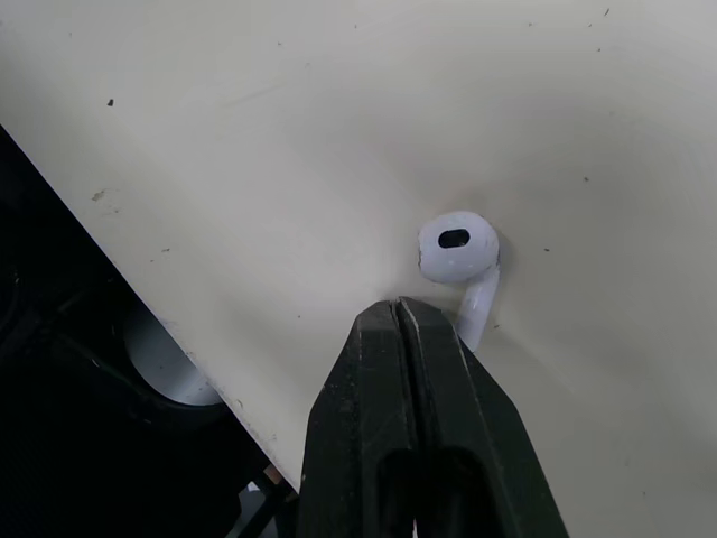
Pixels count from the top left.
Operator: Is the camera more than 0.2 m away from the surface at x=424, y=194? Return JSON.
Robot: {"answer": false}
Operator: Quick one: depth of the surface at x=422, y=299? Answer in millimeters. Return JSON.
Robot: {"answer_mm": 100}
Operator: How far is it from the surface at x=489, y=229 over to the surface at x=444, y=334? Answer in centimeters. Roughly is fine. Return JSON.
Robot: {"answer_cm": 3}
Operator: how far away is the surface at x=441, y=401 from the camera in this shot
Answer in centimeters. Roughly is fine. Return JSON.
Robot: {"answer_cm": 6}
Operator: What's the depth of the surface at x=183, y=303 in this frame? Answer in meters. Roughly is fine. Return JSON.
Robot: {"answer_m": 0.12}
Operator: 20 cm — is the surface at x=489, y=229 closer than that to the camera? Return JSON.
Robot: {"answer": true}
